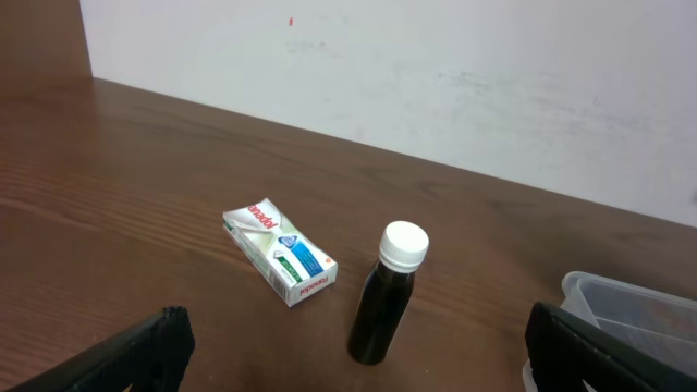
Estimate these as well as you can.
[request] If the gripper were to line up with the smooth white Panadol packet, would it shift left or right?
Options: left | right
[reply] left
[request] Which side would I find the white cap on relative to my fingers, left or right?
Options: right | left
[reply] right
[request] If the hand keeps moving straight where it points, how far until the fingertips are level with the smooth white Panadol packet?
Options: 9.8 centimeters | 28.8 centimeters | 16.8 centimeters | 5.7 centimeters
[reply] 16.8 centimeters
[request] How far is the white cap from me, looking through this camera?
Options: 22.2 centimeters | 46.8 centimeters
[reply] 22.2 centimeters
